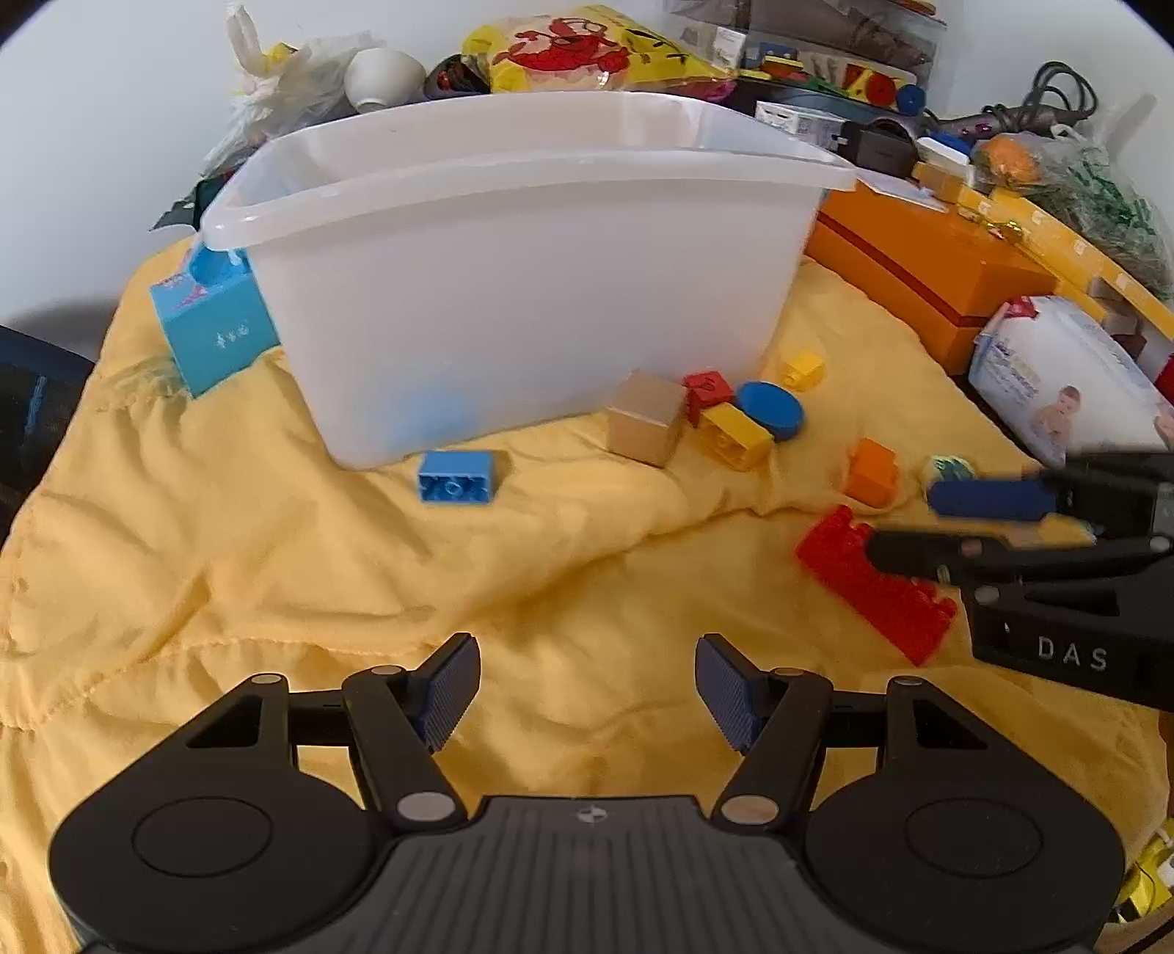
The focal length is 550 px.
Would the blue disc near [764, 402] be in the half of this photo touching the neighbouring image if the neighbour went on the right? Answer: Yes
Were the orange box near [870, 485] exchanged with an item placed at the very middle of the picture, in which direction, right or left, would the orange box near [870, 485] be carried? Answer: Left
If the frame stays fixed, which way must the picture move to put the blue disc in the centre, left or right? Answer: Left
